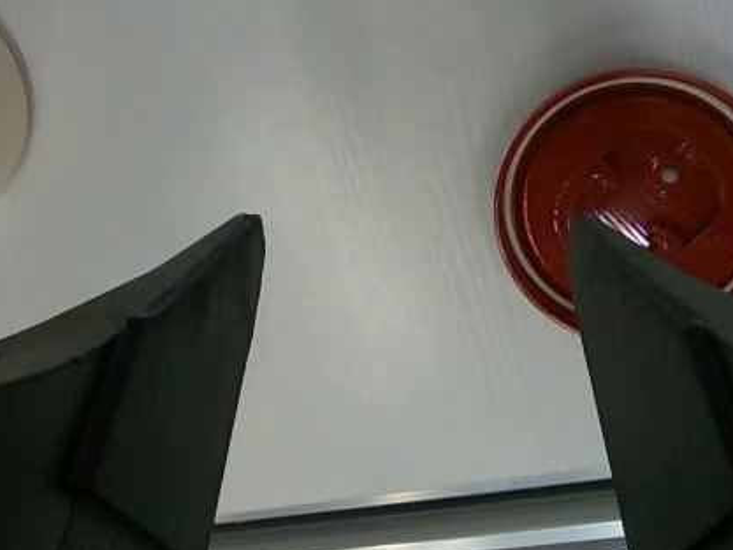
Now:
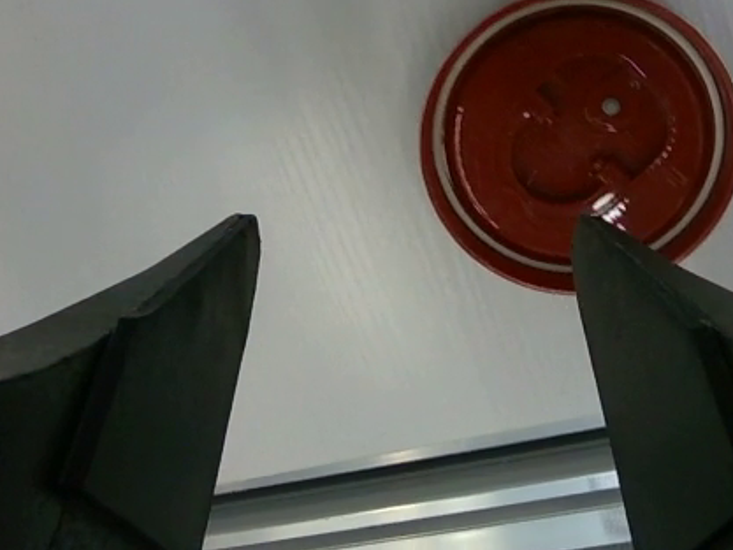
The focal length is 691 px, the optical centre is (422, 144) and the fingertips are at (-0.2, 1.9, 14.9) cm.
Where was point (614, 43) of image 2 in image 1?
[676, 119]
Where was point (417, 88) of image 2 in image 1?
[493, 149]
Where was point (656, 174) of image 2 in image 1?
[708, 240]
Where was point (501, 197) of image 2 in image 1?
[562, 251]
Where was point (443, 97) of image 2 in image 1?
[516, 158]
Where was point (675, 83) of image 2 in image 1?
[730, 159]
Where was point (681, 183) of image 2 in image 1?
[730, 250]
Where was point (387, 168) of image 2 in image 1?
[459, 219]
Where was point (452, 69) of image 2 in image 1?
[527, 133]
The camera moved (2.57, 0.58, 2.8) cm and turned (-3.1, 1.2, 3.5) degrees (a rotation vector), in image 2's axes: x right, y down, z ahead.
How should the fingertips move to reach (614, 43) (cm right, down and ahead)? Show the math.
Same point in image 1: (676, 119)
Lens distortion: small
With the camera's turn undone = (676, 119) rotated by (3.1, -1.2, -3.5) degrees = (658, 67)
Parallax in x = 658 - 614 = 44 px
Pixels from centre = 658 - 422 = 236 px
Depth = (focal length × move right - pixels from centre × move ahead) / parallax = (691 × 2.57 - 236 × 2.8) / 44 = (1775.87 - 660.8) / 44 = 1115.07 / 44 = 25.3 cm
Right of the camera = (x - centre x) × depth / focal length = (614 - 422) × 25.3 / 691 = 7.0 cm
Down from the camera = (y - centre y) × depth / focal length = (43 - 144) × 25.3 / 691 = -3.7 cm
From the fingertips = (right, down, depth) - fingertips = (7.0, -3.7, 25.3) - (-0.2, 1.9, 14.9) = (7.2, -5.6, 10.4) cm
Between the fingers? no
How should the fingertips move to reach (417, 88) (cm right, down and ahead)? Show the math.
Same point in image 1: (493, 149)
Lens distortion: small
With the camera's turn undone = (493, 149) rotated by (3.1, -1.2, -3.5) degrees = (478, 108)
Parallax in x = 478 - 417 = 61 px
Pixels from centre = 478 - 422 = 56 px
Depth = (focal length × move right - pixels from centre × move ahead) / parallax = (691 × 2.57 - 56 × 2.8) / 61 = (1775.87 - 156.8) / 61 = 1619.07 / 61 = 26.5 cm
Right of the camera = (x - centre x) × depth / focal length = (417 - 422) × 26.5 / 691 = -0.2 cm
Down from the camera = (y - centre y) × depth / focal length = (88 - 144) × 26.5 / 691 = -2.1 cm
From the fingertips = (right, down, depth) - fingertips = (-0.2, -2.1, 26.5) - (-0.2, 1.9, 14.9) = (0.0, -4.0, 11.6) cm
Between the fingers? no
